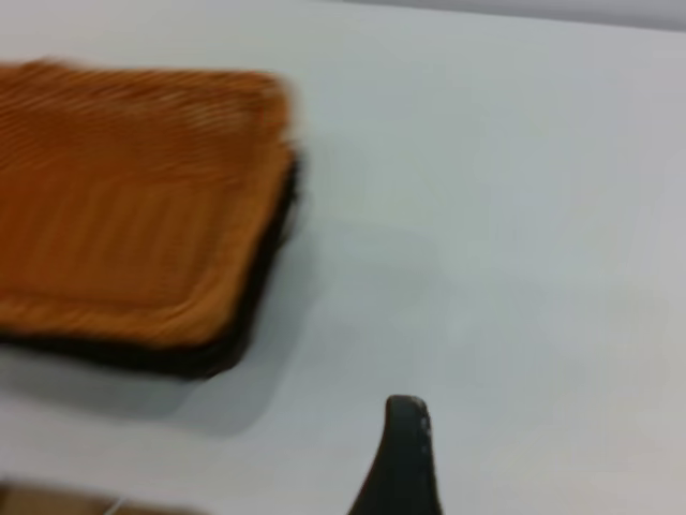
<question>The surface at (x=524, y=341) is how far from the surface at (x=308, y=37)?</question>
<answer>42.3 centimeters</answer>
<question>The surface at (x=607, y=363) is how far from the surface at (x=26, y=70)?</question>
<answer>50.9 centimeters</answer>
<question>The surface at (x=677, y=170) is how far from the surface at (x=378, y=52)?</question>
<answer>32.5 centimeters</answer>
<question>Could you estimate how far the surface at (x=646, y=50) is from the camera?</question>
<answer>70.7 centimeters</answer>
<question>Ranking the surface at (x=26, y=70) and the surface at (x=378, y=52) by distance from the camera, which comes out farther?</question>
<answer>The surface at (x=378, y=52)</answer>
